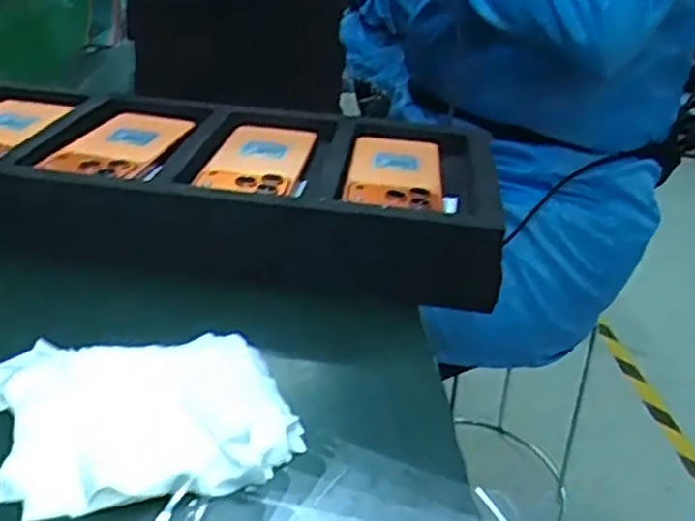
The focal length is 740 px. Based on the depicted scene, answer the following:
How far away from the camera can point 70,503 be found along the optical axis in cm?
33.7

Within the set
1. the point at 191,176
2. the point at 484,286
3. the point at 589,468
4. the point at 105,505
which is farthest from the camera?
the point at 589,468

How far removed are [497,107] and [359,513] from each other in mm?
665

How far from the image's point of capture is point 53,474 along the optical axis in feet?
1.13

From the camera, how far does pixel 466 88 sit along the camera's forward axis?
2.930ft

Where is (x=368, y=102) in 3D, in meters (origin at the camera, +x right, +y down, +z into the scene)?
(0.046, -0.348, 1.625)

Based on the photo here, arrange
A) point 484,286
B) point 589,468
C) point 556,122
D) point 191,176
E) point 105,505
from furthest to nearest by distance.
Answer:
point 589,468 → point 556,122 → point 191,176 → point 484,286 → point 105,505

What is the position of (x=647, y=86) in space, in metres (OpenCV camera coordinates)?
(0.355, -0.206, 0.875)

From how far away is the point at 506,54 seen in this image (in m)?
0.80

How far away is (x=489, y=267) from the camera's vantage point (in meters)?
0.51

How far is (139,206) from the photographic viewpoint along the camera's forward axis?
512 millimetres

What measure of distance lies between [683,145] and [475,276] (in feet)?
2.10

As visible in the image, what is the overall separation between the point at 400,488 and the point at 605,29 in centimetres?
51.8

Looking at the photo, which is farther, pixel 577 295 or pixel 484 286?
pixel 577 295

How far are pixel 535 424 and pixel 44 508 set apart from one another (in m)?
1.20

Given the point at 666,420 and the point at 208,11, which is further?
the point at 666,420

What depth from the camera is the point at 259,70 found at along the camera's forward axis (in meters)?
0.78

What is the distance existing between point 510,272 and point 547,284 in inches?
2.22

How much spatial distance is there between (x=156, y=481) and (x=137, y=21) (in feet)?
1.81

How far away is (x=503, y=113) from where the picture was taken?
91.8 centimetres

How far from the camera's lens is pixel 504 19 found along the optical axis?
2.418ft

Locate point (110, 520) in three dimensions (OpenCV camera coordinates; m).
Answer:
(-0.107, 0.117, 0.332)

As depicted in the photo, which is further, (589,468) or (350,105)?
(589,468)
